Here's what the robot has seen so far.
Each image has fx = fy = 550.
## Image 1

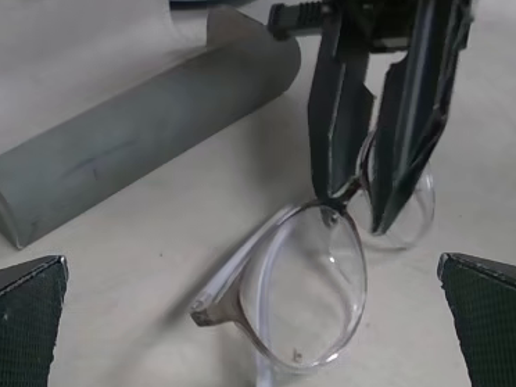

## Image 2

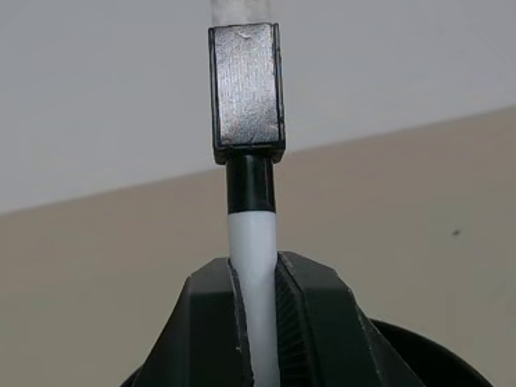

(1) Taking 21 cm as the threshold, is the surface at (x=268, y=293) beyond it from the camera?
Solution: nope
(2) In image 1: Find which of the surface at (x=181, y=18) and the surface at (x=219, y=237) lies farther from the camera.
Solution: That would be the surface at (x=181, y=18).
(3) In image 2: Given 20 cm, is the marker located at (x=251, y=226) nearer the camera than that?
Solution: yep
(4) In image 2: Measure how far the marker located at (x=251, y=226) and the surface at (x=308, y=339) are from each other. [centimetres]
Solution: Roughly 3.4 cm in a straight line.
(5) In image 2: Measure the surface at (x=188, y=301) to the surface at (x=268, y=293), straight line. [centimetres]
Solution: About 2.2 cm, straight-line.
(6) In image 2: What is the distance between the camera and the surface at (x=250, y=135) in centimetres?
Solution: About 10.2 cm from the camera.
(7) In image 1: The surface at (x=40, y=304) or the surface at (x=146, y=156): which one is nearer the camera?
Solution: The surface at (x=40, y=304) is in front.
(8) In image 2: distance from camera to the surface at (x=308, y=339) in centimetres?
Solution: About 6.7 cm.
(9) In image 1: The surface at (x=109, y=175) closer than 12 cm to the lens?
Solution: nope
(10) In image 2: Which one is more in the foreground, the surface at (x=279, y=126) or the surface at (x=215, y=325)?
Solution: It's the surface at (x=215, y=325).
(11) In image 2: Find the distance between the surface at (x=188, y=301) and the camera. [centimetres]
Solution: About 7.4 cm.
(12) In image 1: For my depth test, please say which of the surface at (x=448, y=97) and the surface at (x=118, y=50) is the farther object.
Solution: The surface at (x=118, y=50) is the farther one.
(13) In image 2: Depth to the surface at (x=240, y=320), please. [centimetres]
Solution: I'd estimate 7.1 cm.
